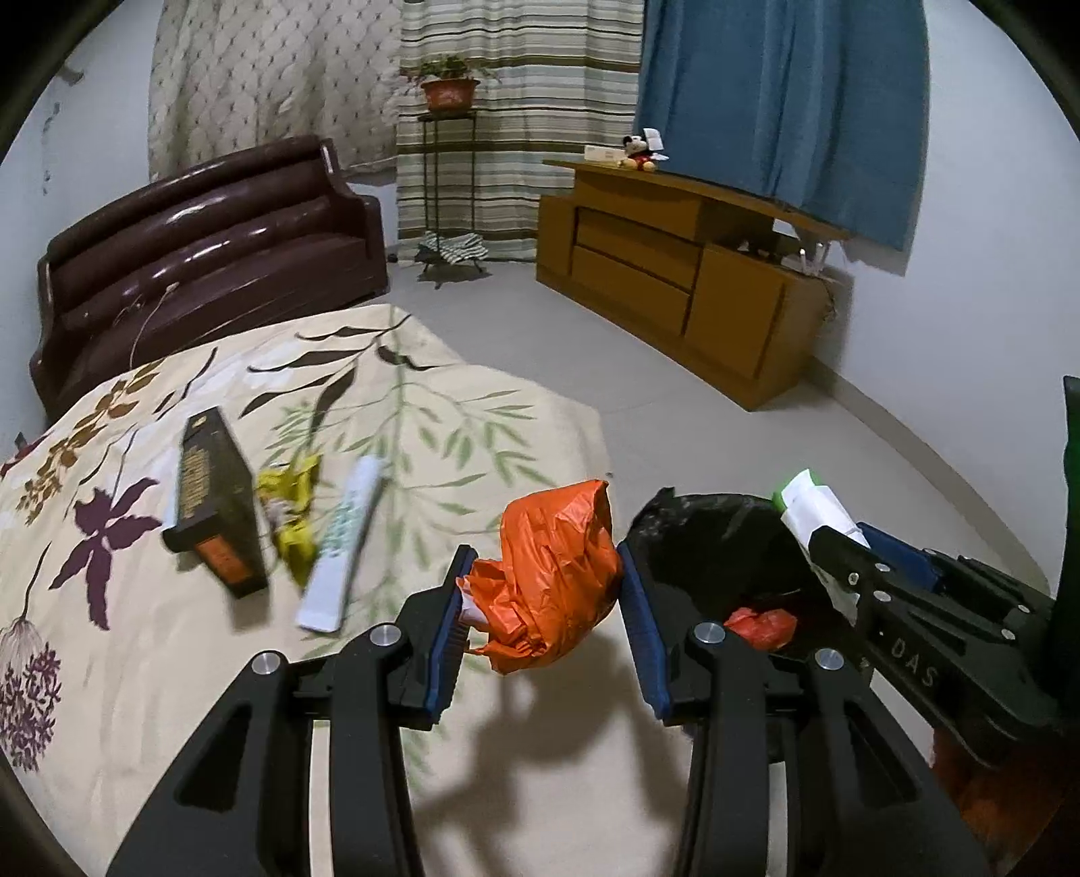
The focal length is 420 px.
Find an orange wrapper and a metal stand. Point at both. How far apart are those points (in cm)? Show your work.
Orange wrapper: at (549, 589), depth ≈ 9.5 cm
Metal stand: at (437, 263), depth ≈ 200.4 cm
Gap in the image plane ≈ 120.5 cm
Depth gap = 200.4 - 9.5 = 190.9 cm
Straight-line distance = √(gap in the image plane² + depth gap²) = √(120.5² + 190.9²) = 225.7 cm
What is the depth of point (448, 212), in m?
2.002
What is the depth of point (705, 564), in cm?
36.7
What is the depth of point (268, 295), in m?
1.412
